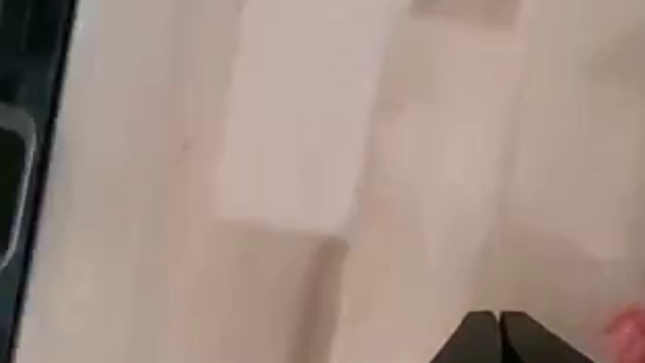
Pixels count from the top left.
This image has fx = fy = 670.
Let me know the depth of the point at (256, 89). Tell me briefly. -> The point at (256, 89) sits about 20.8 centimetres away.
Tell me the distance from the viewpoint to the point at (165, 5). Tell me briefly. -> That's 21.5 centimetres.
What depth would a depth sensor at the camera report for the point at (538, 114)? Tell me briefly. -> It's about 19.2 centimetres away.
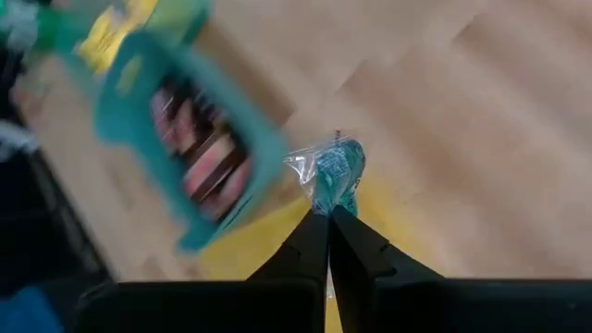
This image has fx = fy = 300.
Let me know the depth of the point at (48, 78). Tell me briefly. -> The point at (48, 78) sits about 50.7 centimetres away.
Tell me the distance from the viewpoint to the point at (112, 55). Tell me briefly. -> That's 34.6 centimetres.
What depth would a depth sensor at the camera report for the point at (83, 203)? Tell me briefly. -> It's about 49.4 centimetres away.
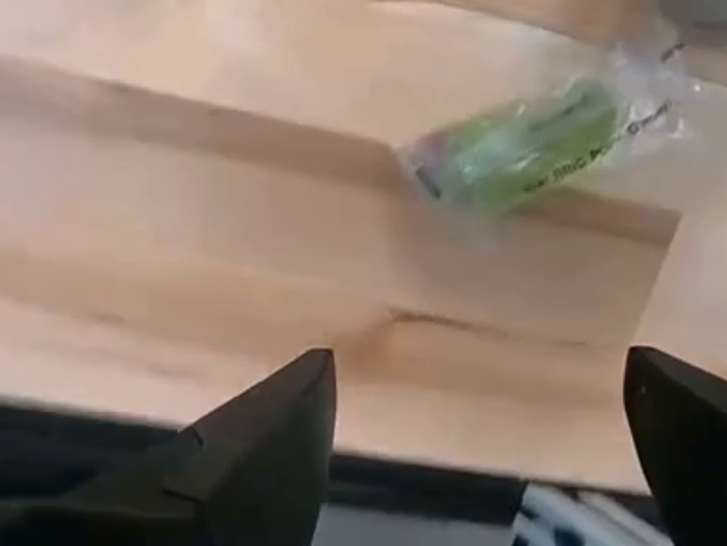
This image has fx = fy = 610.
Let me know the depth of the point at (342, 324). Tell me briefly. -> The point at (342, 324) sits about 17.9 centimetres away.
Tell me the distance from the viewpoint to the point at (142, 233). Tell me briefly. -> That's 16.9 centimetres.
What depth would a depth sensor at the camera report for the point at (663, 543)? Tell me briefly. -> It's about 18.2 centimetres away.
